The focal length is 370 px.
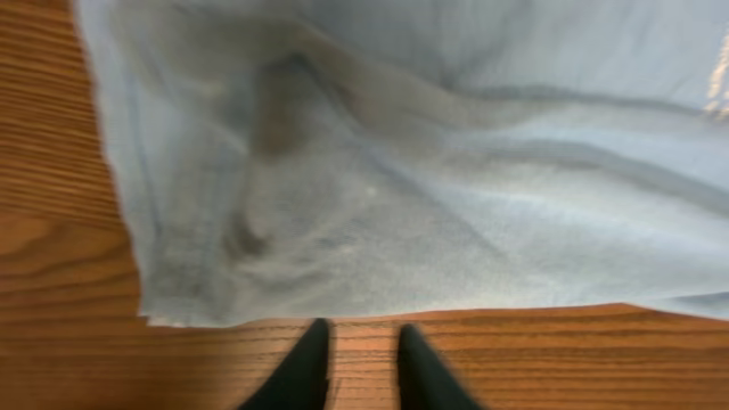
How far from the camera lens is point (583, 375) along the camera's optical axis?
210 mm

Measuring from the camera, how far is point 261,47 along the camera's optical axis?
13.2 cm

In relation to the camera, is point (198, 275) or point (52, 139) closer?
point (52, 139)

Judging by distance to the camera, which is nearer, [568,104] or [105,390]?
[568,104]

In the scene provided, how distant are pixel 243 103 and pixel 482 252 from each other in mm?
121

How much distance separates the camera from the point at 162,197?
152 mm

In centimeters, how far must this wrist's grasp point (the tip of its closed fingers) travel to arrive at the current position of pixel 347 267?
7.6

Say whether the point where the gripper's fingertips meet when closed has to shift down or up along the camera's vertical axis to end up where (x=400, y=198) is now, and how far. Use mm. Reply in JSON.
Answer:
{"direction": "up", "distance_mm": 37}

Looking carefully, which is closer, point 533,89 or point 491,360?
point 533,89

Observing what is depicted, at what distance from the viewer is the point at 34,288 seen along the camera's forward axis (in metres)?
0.166

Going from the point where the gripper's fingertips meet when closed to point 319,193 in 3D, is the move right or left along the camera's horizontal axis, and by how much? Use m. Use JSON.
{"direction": "left", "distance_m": 0.018}

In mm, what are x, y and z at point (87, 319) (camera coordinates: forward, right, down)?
(174, -132, 54)

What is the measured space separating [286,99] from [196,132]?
38 mm

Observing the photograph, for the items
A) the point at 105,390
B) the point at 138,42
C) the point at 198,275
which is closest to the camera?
the point at 138,42

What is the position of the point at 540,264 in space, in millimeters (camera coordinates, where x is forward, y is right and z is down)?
(176, 83, 28)

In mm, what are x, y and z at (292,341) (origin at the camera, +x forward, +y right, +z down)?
(187, -37, 68)

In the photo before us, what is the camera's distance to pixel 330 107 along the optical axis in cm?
14.2

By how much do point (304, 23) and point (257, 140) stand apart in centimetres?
4.7

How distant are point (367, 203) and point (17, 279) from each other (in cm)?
15.9

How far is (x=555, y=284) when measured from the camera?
0.593ft

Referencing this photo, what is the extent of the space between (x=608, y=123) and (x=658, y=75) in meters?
0.025

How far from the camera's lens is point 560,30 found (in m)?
0.136

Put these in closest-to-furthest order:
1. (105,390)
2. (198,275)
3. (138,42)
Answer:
(138,42) < (198,275) < (105,390)

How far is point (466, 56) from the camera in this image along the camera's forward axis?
13.8 centimetres

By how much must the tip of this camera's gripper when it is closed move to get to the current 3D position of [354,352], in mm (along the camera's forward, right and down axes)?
(97, -5, 42)

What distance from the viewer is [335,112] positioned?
14.3 cm

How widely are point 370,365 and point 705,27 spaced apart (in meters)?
0.205
